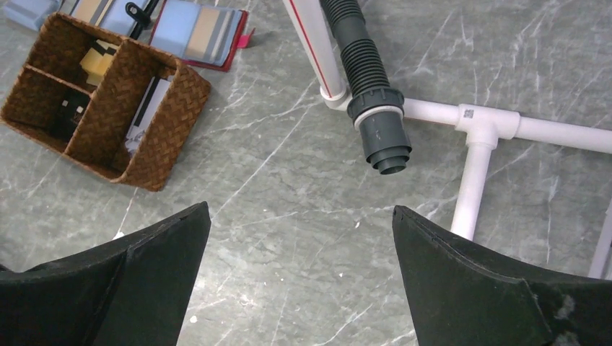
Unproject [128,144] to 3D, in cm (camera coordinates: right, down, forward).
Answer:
(-29.3, -4.3, 49.7)

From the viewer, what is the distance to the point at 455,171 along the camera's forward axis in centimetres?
39.5

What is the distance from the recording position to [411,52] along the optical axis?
43.3 centimetres

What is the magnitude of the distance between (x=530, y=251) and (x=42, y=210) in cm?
72.7

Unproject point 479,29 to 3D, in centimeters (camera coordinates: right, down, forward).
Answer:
(22.7, -19.3, 41.9)

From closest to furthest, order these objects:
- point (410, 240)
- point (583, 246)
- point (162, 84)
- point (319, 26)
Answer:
point (410, 240)
point (319, 26)
point (583, 246)
point (162, 84)

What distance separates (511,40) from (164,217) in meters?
0.544

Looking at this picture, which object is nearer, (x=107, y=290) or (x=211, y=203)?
(x=107, y=290)

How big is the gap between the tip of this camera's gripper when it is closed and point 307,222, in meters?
0.278

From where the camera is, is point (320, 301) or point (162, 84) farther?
point (162, 84)

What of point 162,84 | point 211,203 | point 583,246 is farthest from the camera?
point 162,84

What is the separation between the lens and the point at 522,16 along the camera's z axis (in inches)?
16.14

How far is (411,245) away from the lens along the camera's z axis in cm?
12.1

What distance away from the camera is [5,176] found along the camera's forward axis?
0.547 meters

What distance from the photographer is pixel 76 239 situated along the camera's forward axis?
49.6 cm

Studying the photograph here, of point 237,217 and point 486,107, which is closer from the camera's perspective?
point 486,107

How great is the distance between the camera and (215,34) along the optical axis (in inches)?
19.37

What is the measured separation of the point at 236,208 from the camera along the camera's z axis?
0.447 m

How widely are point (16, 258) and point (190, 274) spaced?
1.953 ft

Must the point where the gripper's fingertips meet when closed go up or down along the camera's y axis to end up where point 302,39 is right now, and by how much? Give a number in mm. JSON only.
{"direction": "up", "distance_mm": 134}

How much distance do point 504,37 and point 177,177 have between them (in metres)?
0.502

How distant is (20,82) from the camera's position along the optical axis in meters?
0.473

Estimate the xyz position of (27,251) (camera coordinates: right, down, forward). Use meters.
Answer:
(-0.471, 0.132, 0.512)

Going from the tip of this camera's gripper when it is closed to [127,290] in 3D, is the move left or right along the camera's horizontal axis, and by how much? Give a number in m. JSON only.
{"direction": "left", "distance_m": 0.044}

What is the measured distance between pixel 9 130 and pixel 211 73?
1.330ft

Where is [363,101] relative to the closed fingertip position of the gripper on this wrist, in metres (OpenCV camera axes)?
(0.064, -0.098, 0.206)

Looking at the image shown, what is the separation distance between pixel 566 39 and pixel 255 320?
54.4 cm
